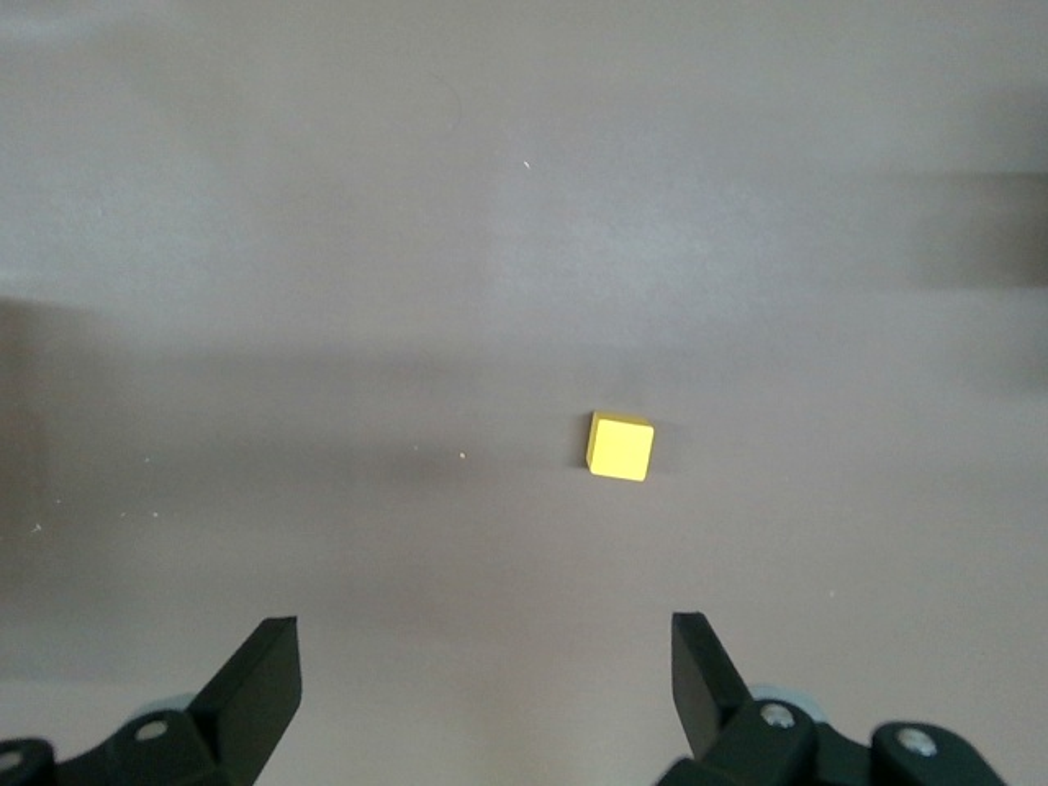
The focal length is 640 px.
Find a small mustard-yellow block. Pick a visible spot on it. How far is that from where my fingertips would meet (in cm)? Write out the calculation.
Where the fingertips would meet: pixel (486, 626), depth ~ 16.4 cm
Small mustard-yellow block: pixel (619, 438), depth ~ 55.8 cm
Ahead = object depth - fingertip depth = 55.8 - 16.4 = 39.4 cm
Right of the fingertips ~ 9.1 cm
Down from the fingertips ~ -2.2 cm
Straight-line distance = sqrt(ahead**2 + right**2 + down**2) = sqrt(39.4**2 + 9.1**2 + (-2.2)**2) = 40.5 cm
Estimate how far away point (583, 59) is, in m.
0.55
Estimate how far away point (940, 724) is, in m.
0.64
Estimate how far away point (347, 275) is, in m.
0.58
